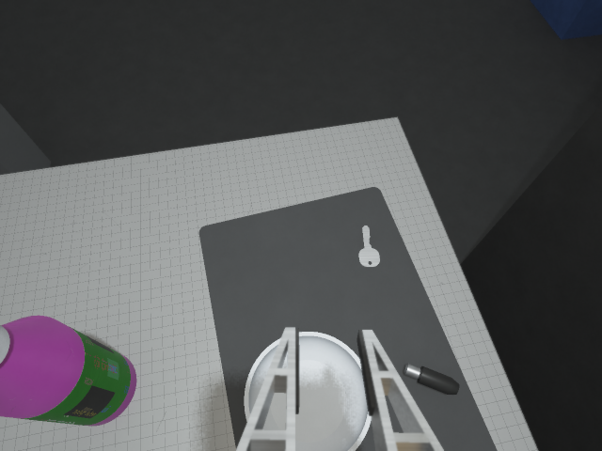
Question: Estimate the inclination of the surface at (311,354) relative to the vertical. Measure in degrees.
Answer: 56

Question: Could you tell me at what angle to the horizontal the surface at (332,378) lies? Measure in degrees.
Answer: 1

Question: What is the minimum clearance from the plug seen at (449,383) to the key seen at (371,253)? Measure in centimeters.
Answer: 9.8

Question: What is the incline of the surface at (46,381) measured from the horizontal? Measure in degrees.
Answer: 62

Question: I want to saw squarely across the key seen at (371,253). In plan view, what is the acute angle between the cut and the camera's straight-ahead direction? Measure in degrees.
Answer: 89

